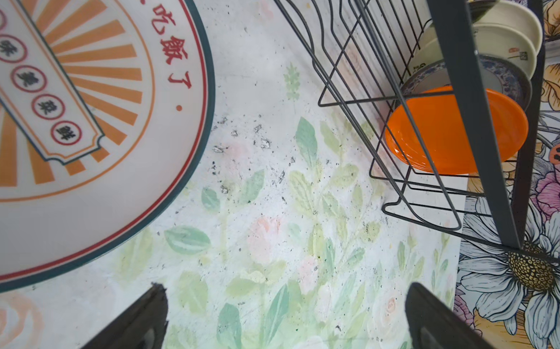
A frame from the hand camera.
- farther from camera: the spot at (100, 291) or the spot at (382, 341)?
- the spot at (382, 341)
- Which is nearer in depth, the spot at (203, 93) or the spot at (318, 110)?
- the spot at (203, 93)
- Give me the depth of the spot at (139, 11).
- 5.3 inches
- Can you tell how far the spot at (65, 19) is from the camera?
- 4.7 inches
- The spot at (512, 49): more than 5 inches from the lens or not? Answer yes or no.
- yes
- Taking depth into account, what's the distance between the spot at (382, 341) and the spot at (512, 49)?
- 17.1 inches
